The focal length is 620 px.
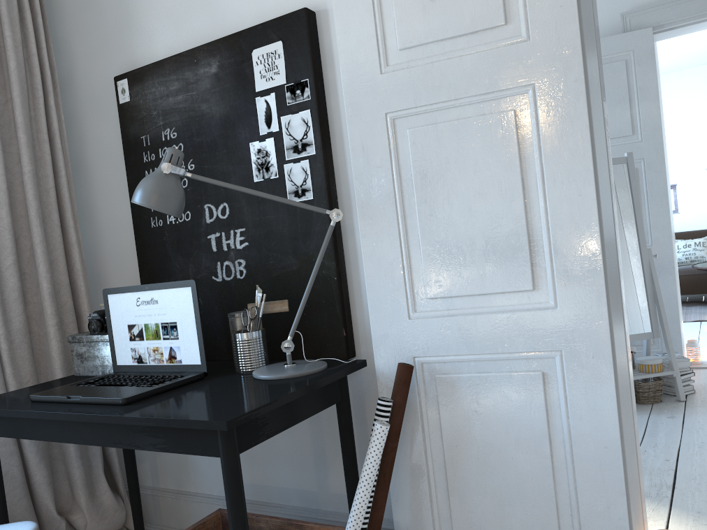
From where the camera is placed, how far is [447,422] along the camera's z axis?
5.91 feet

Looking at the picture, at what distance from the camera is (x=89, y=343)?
2.24 meters

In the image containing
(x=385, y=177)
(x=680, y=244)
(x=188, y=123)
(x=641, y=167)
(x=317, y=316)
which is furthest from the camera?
(x=680, y=244)

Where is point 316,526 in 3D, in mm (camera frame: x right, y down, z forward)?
(-112, 796, 1872)

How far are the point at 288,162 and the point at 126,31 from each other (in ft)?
3.32

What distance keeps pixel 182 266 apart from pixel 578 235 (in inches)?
58.0

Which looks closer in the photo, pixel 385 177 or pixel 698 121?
pixel 385 177

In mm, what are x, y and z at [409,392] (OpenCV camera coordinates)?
(165, 381, 1837)

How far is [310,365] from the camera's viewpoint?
1859mm

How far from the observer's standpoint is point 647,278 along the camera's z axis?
12.3ft

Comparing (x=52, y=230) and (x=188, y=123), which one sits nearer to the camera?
(x=188, y=123)

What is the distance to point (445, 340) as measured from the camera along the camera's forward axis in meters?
1.79

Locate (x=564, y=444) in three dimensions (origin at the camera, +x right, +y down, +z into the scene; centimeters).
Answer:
(58, 49, 169)

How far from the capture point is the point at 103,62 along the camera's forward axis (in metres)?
2.61

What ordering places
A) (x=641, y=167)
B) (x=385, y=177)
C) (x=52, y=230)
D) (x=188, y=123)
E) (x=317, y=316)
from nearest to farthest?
(x=385, y=177)
(x=317, y=316)
(x=188, y=123)
(x=52, y=230)
(x=641, y=167)

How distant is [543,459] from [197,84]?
1733mm

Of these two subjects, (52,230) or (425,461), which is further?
(52,230)

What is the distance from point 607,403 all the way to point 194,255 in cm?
153

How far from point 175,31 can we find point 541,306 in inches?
67.6

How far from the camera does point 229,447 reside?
1447mm

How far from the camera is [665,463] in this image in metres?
2.73

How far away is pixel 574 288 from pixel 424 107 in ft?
2.14

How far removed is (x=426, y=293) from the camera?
1798 mm
